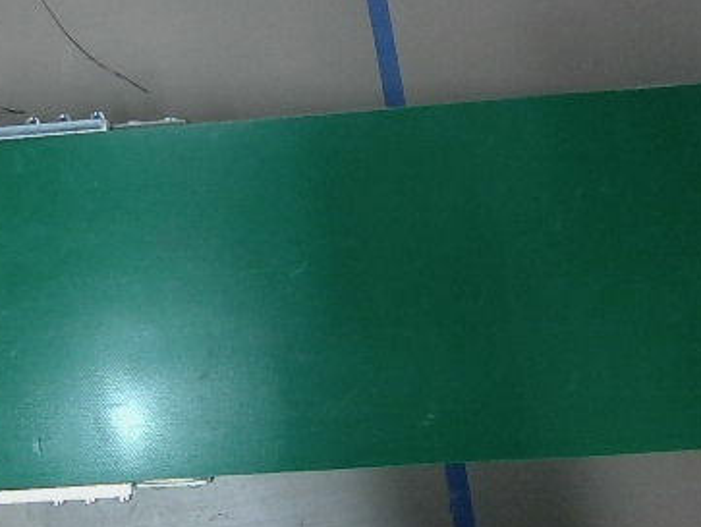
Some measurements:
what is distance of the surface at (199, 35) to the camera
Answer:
0.45 m
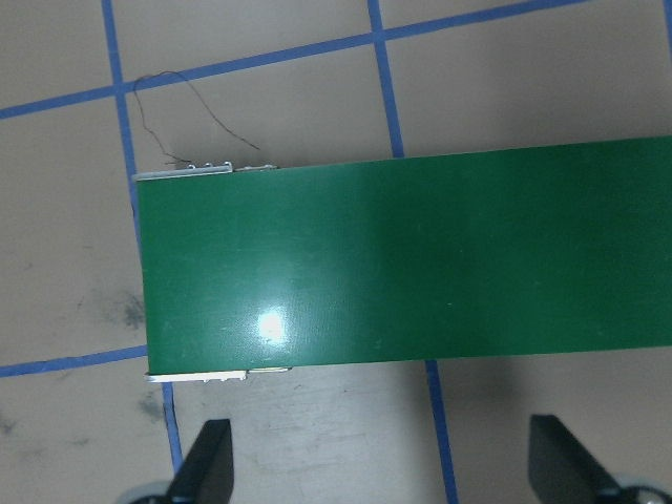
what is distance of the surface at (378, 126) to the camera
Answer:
0.43 m
